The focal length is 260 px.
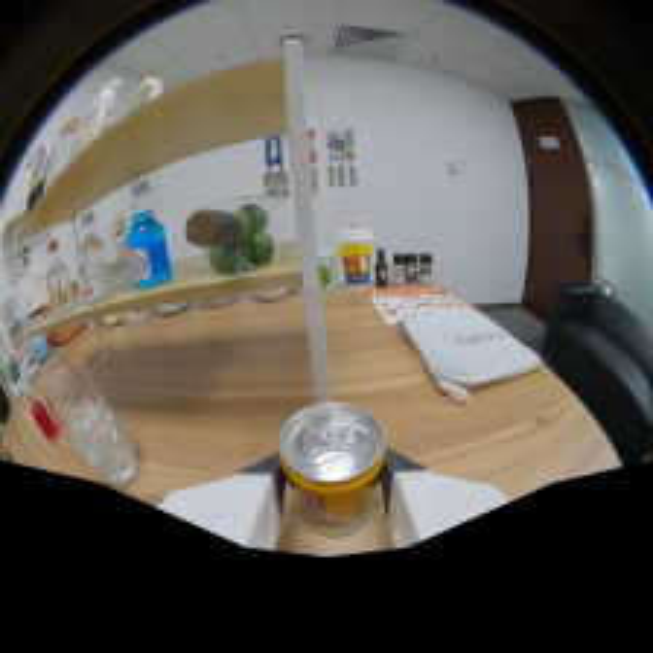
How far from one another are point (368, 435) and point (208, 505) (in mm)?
84

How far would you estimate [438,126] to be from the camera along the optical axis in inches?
58.71

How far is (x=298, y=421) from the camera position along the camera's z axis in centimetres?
13.0

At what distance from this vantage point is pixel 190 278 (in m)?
0.184

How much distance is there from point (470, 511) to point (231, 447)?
0.742 ft

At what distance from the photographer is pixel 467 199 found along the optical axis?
1801 mm

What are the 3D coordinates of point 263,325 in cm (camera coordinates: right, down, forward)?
(-12.1, -0.6, 48.3)

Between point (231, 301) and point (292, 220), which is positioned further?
point (292, 220)

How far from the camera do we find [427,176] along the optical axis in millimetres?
1712

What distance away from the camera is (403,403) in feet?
0.867

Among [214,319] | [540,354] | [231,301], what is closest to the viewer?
[214,319]

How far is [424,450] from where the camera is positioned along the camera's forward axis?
20.4 centimetres

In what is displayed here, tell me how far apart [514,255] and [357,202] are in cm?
177.2

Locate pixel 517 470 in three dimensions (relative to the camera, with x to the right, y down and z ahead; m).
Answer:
(0.176, 0.131, 0.153)

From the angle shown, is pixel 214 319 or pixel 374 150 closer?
pixel 214 319

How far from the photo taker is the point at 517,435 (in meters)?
0.189

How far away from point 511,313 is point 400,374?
265.3cm

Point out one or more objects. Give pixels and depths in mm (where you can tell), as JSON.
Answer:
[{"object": "ice-filled glass", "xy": [91, 424]}, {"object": "worktop", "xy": [234, 380], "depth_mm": 324}, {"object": "glossy paper sheet", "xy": [415, 304], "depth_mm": 520}, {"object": "white cloth", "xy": [467, 348], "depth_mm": 315}, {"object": "blue bottle", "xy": [141, 252], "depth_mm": 159}, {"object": "unopened yellow drink can", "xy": [333, 470], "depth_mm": 104}]
